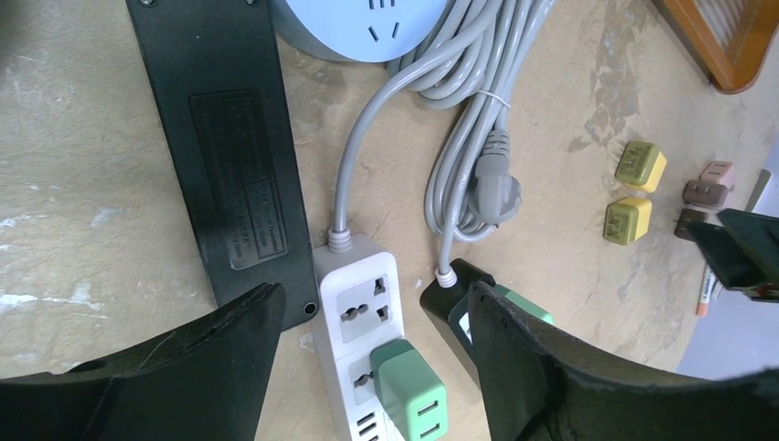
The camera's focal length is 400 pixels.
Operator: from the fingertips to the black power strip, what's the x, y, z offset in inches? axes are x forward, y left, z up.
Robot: [-0.1, 2.5, 3.7]
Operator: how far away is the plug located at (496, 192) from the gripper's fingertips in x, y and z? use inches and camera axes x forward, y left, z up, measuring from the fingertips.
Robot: [3.6, -2.7, 1.7]
